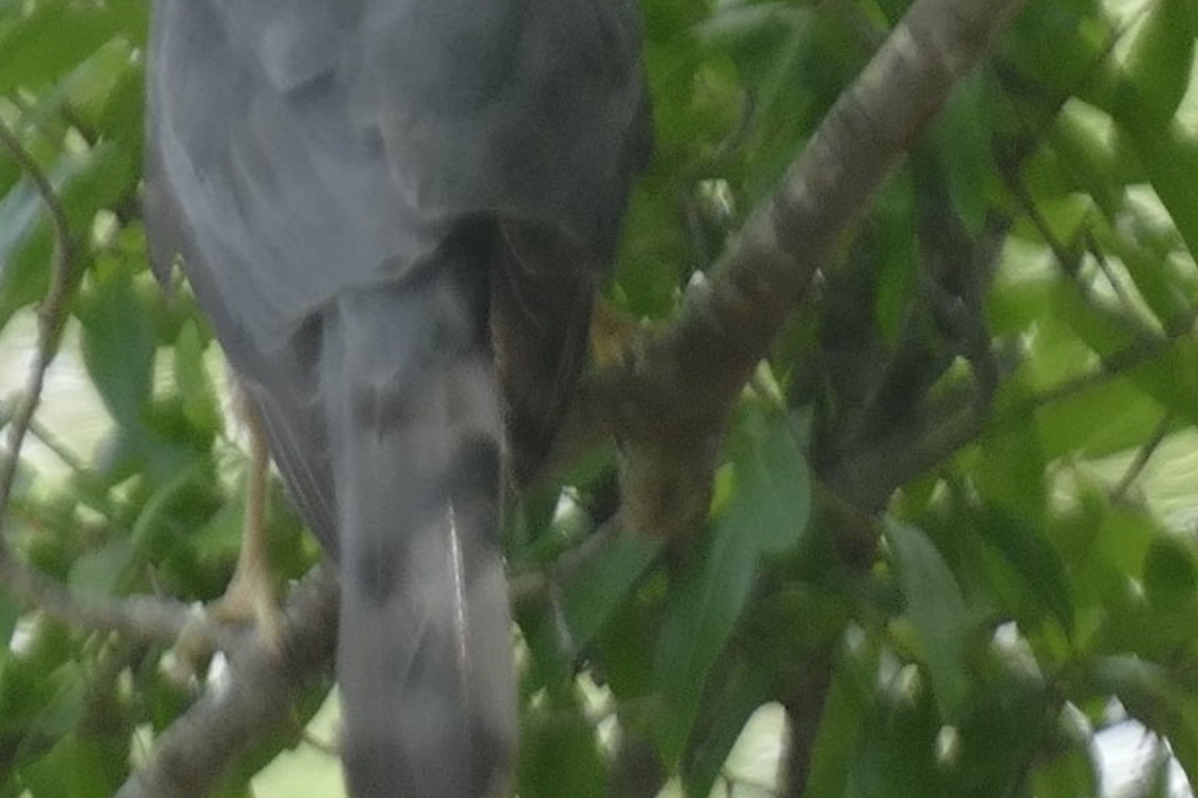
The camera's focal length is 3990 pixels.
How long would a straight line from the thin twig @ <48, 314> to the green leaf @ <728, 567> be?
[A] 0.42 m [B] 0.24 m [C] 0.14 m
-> B
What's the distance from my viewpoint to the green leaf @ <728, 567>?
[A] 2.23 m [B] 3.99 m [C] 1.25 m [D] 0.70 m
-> C
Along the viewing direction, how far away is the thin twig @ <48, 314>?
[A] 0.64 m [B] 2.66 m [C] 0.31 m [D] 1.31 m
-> D
